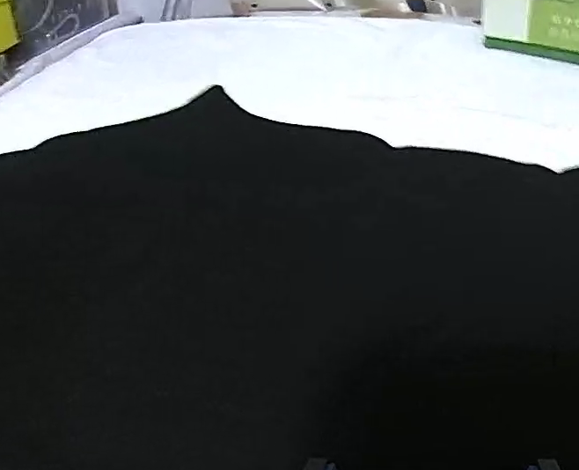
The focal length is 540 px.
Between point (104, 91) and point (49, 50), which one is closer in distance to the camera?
point (104, 91)

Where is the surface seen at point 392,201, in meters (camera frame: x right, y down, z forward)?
(0.038, -0.012, 0.197)

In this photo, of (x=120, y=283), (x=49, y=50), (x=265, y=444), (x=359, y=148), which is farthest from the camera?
(x=49, y=50)

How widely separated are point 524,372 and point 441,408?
24 millimetres

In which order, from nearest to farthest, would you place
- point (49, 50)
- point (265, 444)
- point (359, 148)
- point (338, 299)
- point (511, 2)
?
point (265, 444) < point (338, 299) < point (359, 148) < point (511, 2) < point (49, 50)

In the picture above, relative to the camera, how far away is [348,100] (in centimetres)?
31.5

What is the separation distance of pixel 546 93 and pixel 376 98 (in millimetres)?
106

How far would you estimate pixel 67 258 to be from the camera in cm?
21.1

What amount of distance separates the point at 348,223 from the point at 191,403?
8.3 cm

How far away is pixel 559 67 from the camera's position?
0.344 metres

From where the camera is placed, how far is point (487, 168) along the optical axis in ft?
0.676

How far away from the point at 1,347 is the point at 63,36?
2.168 feet

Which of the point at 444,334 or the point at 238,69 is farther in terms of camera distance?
the point at 238,69

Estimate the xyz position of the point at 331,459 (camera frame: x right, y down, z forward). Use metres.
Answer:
(0.009, 0.054, 0.122)

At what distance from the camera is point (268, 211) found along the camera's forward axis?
206mm

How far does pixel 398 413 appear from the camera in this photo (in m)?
0.127

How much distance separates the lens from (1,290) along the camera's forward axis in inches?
8.13

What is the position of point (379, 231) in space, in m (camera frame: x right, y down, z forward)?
(0.031, -0.001, 0.184)

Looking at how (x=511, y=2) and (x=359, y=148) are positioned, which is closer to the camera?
(x=359, y=148)

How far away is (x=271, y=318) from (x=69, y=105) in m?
0.340

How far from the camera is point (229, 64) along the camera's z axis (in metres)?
0.408

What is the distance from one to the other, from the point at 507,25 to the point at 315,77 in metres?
0.151

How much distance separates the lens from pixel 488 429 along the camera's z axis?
0.384 ft
